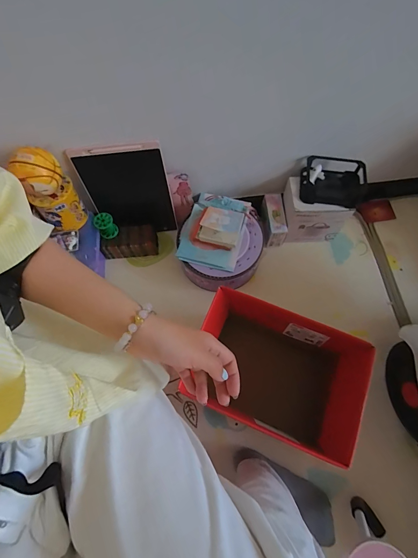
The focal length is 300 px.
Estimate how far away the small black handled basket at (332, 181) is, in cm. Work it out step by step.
Opposite edges: (299, 182), (367, 182)
True size ≈ 15.2 cm
Size in pixels = 367 − 299 = 68 px
Distance from the camera = focal length × true size ÷ size in pixels = 300 × 15.2 ÷ 68 = 67.1 cm
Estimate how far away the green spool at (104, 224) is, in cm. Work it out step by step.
Opposite edges: (98, 213), (113, 238)
True size ≈ 7.4 cm
Size in pixels = √((113 − 98)² + (238 − 213)²) = 29 px
Distance from the camera = focal length × true size ÷ size in pixels = 300 × 7.4 ÷ 29 = 76.6 cm
